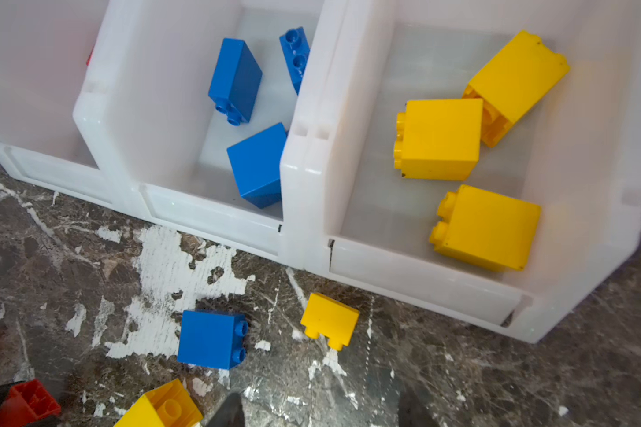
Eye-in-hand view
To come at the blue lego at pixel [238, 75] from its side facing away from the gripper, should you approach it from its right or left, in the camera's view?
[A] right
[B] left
[B]
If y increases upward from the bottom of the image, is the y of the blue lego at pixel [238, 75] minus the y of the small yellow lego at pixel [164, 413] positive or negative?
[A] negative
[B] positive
[B]
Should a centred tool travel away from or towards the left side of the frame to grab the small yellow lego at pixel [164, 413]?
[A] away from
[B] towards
[B]
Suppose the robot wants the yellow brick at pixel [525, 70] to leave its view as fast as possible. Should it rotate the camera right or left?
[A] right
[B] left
[B]
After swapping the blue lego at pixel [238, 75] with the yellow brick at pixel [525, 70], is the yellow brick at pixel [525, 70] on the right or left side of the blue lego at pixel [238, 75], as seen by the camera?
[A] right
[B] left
[B]
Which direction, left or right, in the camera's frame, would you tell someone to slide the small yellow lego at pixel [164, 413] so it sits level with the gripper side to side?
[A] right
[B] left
[A]
